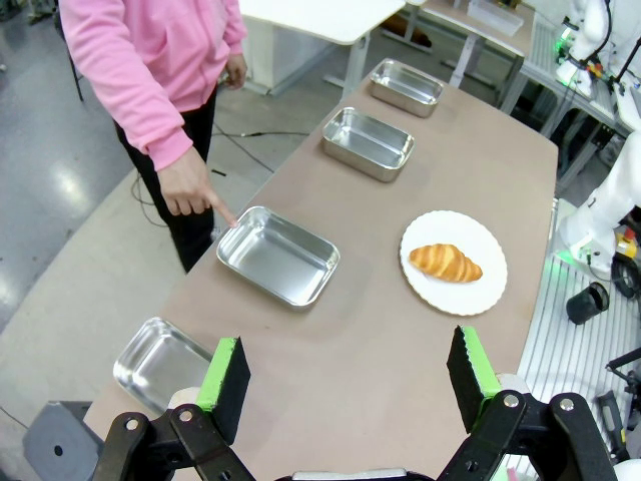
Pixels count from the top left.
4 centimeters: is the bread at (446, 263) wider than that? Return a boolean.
True

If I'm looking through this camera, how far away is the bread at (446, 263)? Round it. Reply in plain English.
The range from the camera to the bread at (446, 263) is 62 centimeters.

